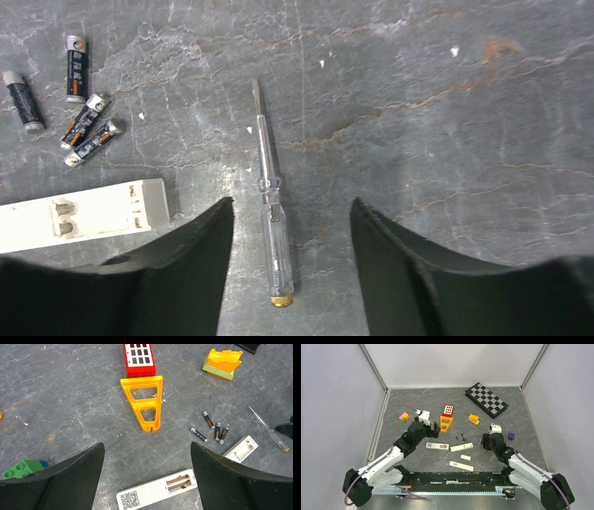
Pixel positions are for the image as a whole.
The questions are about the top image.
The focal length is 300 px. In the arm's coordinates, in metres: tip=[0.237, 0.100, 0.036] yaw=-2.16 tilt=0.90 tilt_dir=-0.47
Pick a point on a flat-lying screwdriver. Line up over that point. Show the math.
Flat-lying screwdriver: at (269, 189)
Where the gripper would land: (300, 197)
Offset right in the image ≈ -0.018 m
Offset up in the image ≈ 0.005 m
Image right, in the arm's axes = (cos(yaw), sin(yaw)) = (cos(-2.16), sin(-2.16)) = (-0.556, -0.831)
Image up, in the arm's axes = (-sin(yaw), cos(yaw)) = (0.831, -0.556)
Move = offset right * image right + offset up * image up = -0.018 * (-0.556, -0.831) + 0.005 * (0.831, -0.556) = (0.014, 0.012) m
Target = tip + move = (0.237, 0.100) + (0.014, 0.012) = (0.251, 0.112) m
Length of the move = sqrt(0.014^2 + 0.012^2) = 0.018 m
Lined up to begin with (within 0.02 m)? 0.018 < 0.02, so yes
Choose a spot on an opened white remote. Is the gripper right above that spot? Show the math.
Opened white remote: at (84, 213)
Where the gripper would land: (300, 197)
Offset right in the image ≈ -0.130 m
Offset up in the image ≈ -0.010 m
Image right, in the arm's axes = (cos(yaw), sin(yaw)) = (cos(-2.16), sin(-2.16)) = (-0.556, -0.831)
Image up, in the arm's axes = (-sin(yaw), cos(yaw)) = (0.831, -0.556)
Move = offset right * image right + offset up * image up = -0.130 * (-0.556, -0.831) + (-0.010) * (0.831, -0.556) = (0.064, 0.114) m
Target = tip + move = (0.237, 0.100) + (0.064, 0.114) = (0.301, 0.214) m
Length of the move = sqrt(0.064^2 + 0.114^2) = 0.131 m
Lined up (within 0.02 m)? 0.131 >= 0.02, so no
